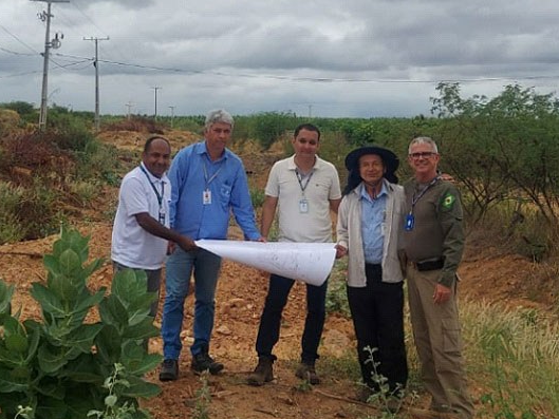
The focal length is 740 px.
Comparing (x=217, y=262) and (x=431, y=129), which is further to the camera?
(x=431, y=129)

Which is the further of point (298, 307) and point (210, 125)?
point (298, 307)

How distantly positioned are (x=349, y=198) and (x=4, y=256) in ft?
15.5

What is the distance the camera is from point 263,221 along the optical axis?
494 cm

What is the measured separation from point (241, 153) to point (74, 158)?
22883 mm

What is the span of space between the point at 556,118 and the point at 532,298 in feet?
8.77

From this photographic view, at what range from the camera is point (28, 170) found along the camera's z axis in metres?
13.8

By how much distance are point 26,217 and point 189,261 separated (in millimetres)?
6038

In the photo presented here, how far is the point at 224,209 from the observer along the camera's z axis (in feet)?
15.5

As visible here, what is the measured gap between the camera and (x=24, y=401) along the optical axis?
3.02 metres

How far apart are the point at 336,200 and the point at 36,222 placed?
640 centimetres

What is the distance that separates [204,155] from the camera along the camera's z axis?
4.68 metres

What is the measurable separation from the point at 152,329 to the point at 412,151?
1.85 meters

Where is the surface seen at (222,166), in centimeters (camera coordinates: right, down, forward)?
(-36, -28, 472)

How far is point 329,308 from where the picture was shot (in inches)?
311

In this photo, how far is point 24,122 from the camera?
101 feet

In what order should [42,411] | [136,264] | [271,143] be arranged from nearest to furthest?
[42,411] < [136,264] < [271,143]

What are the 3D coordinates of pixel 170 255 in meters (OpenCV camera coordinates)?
(-0.69, 0.29, 4.70)

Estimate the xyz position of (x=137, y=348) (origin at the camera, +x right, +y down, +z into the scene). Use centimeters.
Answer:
(-59, 58, 307)

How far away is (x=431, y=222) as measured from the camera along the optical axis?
4.19 m

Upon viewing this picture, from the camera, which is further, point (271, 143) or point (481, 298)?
point (271, 143)

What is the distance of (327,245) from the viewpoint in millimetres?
4533

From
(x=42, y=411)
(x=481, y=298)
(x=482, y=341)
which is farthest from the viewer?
(x=481, y=298)
